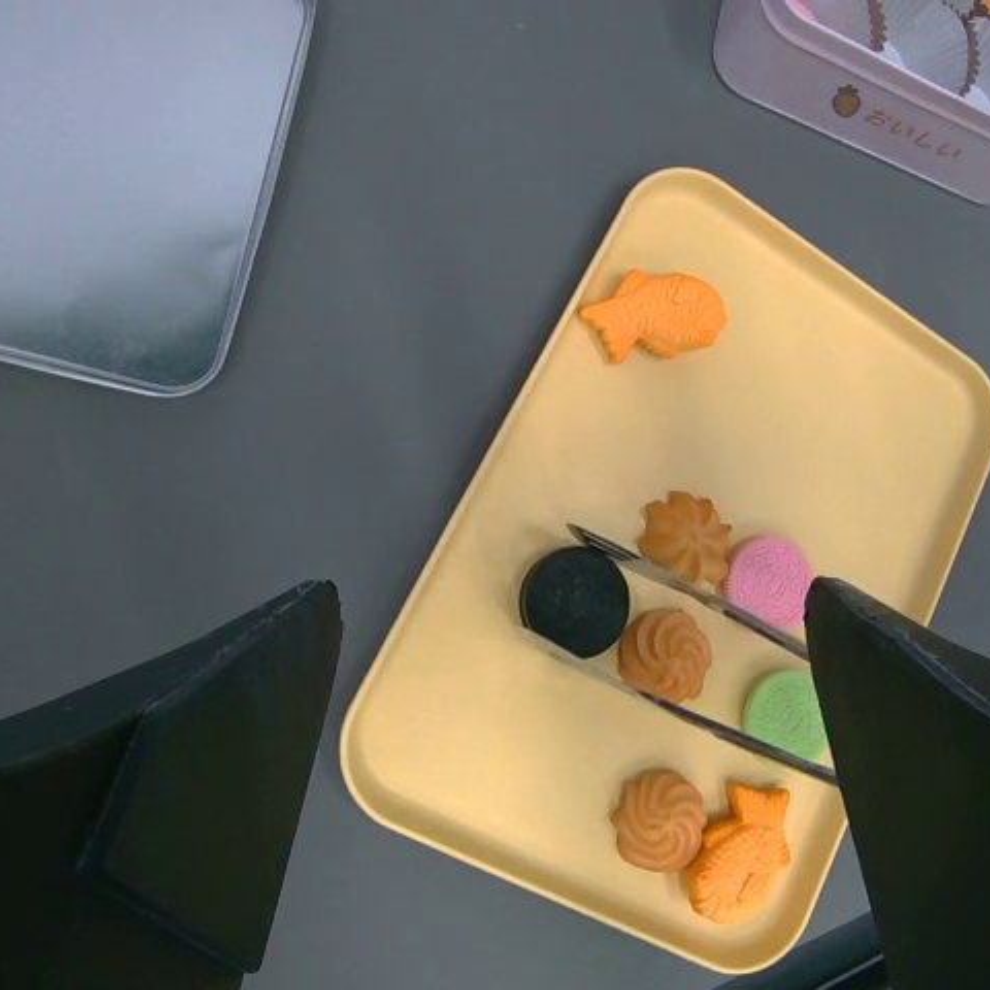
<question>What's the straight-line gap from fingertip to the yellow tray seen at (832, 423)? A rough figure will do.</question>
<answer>0.27 m</answer>
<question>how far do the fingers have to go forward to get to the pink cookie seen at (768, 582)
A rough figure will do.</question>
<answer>0.12 m</answer>
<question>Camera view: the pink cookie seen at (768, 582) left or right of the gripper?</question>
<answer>Right</answer>
